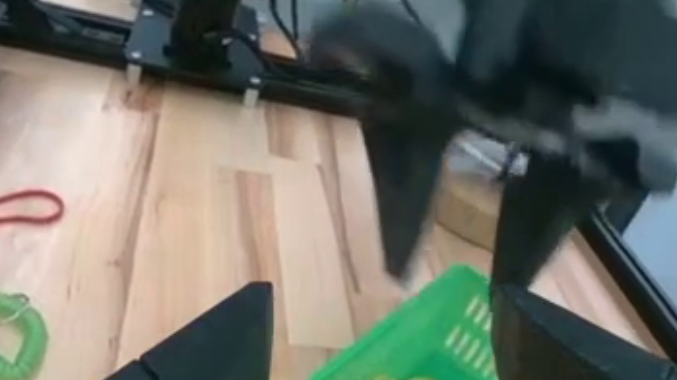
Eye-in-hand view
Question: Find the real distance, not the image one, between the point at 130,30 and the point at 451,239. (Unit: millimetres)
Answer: ~360mm.

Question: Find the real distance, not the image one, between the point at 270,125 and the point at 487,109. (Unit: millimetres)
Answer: ~342mm.

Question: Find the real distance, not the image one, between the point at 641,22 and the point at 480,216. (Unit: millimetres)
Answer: ~291mm.

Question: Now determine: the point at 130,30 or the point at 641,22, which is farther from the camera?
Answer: The point at 130,30.

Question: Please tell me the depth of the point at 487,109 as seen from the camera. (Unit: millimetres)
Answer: ~255mm.

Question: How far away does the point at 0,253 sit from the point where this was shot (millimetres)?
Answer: ~354mm.

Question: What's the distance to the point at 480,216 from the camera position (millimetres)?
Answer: ~498mm.

